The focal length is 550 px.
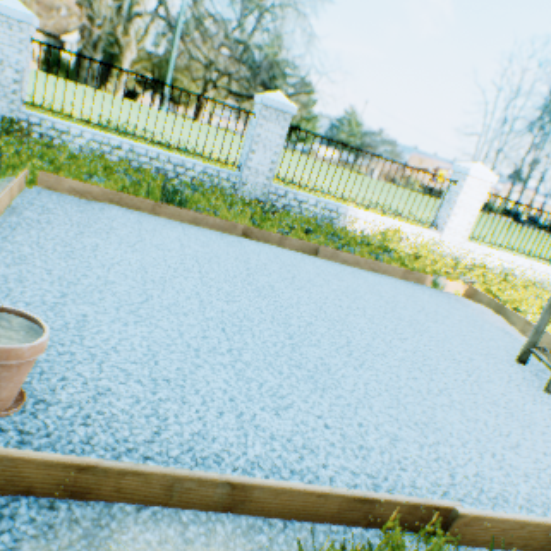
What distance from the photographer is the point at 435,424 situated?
13.8 ft

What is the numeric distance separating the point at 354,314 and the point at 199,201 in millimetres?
5239

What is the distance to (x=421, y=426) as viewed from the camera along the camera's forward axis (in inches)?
161

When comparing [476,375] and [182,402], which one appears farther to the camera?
[476,375]

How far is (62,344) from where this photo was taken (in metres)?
3.61

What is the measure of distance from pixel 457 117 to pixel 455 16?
992 cm

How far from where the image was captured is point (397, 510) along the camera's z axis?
2859 mm

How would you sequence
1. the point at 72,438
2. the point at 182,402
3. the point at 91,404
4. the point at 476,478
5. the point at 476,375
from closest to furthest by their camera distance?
the point at 72,438 → the point at 91,404 → the point at 182,402 → the point at 476,478 → the point at 476,375

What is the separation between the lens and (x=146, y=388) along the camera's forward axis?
332cm

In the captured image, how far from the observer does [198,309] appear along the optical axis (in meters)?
4.96

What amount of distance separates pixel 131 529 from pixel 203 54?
67240mm

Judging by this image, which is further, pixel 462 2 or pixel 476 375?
pixel 462 2

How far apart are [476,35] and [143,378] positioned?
6823cm

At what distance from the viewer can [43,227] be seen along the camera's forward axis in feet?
20.2

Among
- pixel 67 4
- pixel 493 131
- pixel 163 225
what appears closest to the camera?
pixel 163 225

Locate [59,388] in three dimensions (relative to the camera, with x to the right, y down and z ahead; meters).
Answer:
(-1.25, 0.66, 3.04)

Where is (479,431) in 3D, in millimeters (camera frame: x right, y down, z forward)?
(1625, 1276, 4346)

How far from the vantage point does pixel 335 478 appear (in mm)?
3131

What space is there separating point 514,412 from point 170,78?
6552cm

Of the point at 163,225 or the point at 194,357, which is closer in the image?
the point at 194,357

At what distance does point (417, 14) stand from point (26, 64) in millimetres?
59873

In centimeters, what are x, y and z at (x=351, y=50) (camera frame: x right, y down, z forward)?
(805, -2407, 6492)

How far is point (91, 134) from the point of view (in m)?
12.2
